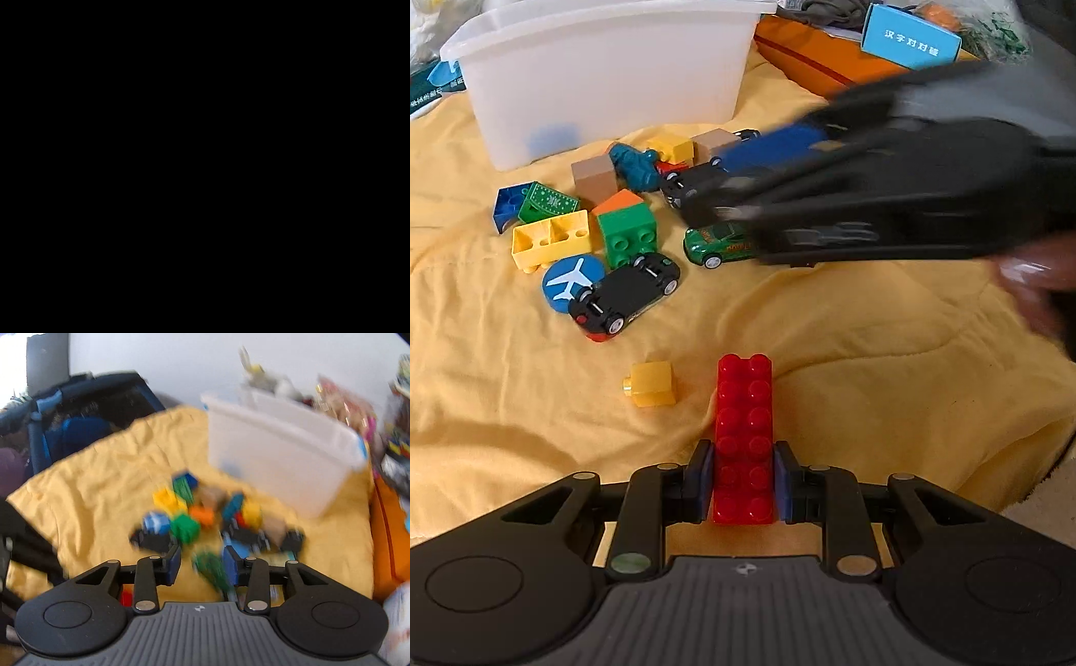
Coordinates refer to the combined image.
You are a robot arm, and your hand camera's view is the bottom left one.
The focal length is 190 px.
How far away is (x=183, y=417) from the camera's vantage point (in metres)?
0.496

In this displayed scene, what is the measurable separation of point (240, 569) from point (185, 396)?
1036 mm

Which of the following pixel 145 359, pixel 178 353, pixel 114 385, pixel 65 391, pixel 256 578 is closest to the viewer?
pixel 256 578

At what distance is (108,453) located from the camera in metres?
0.367

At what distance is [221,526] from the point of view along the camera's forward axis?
9.35 inches

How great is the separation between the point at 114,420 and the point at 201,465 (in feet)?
2.515

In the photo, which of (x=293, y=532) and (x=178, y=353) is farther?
(x=178, y=353)

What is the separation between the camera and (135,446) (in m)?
0.387

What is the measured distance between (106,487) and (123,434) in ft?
0.687

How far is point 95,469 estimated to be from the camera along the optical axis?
1.072ft

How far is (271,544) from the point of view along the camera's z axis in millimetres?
221

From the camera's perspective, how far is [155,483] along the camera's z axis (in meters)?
0.309

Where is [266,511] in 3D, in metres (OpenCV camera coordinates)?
(0.097, 0.010, 0.279)

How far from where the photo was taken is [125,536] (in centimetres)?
23.1

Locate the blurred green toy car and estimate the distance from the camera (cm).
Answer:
(212, 569), 19.4 cm

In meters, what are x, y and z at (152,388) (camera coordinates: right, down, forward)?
(-0.308, -0.716, 1.001)

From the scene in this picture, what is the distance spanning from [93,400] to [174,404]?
0.596 meters

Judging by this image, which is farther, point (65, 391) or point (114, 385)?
point (114, 385)
